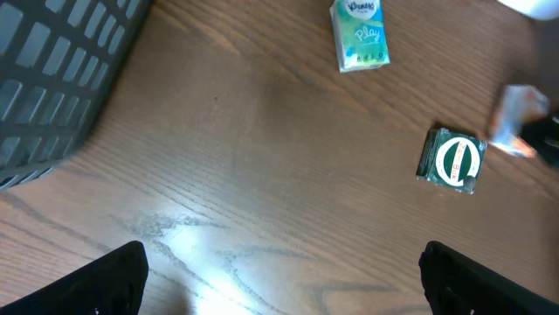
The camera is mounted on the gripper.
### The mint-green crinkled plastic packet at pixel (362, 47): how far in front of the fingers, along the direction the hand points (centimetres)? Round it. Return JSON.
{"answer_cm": 25}

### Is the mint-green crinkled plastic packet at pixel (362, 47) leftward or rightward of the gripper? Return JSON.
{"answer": "right"}

